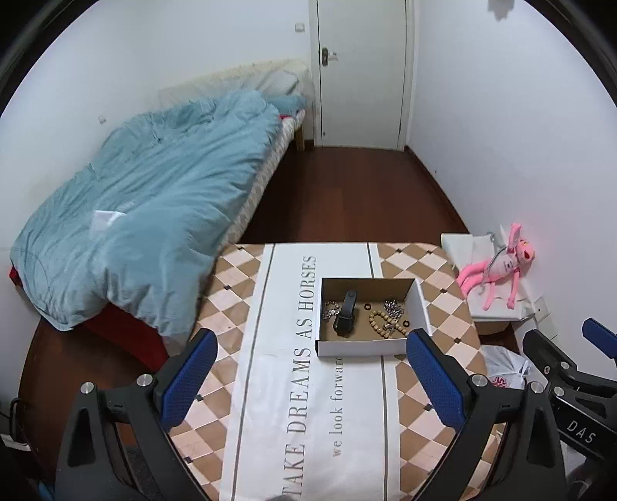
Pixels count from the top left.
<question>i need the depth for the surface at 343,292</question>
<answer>It's roughly 43.2 cm from the lens.</answer>
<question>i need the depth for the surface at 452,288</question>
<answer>It's roughly 45.8 cm from the lens.</answer>
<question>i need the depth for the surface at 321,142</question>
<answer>It's roughly 218.7 cm from the lens.</answer>
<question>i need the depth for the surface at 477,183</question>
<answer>It's roughly 100.0 cm from the lens.</answer>
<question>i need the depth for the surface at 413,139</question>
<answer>It's roughly 188.7 cm from the lens.</answer>
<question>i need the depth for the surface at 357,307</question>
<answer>It's roughly 44.3 cm from the lens.</answer>
